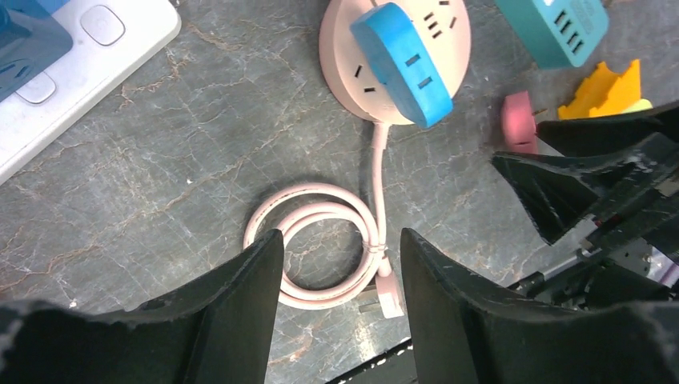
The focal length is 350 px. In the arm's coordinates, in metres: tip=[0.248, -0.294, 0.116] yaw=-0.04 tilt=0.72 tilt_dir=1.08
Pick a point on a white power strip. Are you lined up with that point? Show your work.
White power strip: at (72, 72)
Where the gripper would land if lowered straight down: (290, 187)
Gap right in the picture ≈ -0.106 m
Gap up in the picture ≈ 0.071 m
Picture right, in the arm's axes = (cos(yaw), sin(yaw)) = (cos(-0.04), sin(-0.04)) = (0.999, -0.040)
Picture up, in the arm's axes = (-sin(yaw), cos(yaw)) = (0.040, 0.999)
Move = gap right * picture right + gap up * picture up = -0.106 * (0.999, -0.040) + 0.071 * (0.040, 0.999) = (-0.103, 0.075) m
Goal = tip + move = (0.248, -0.294) + (-0.103, 0.075) = (0.145, -0.219) m
Distance to move = sqrt((-0.103)^2 + 0.075^2) = 0.127 m
Lined up (within 0.02 m)? 0.127 >= 0.02, so no
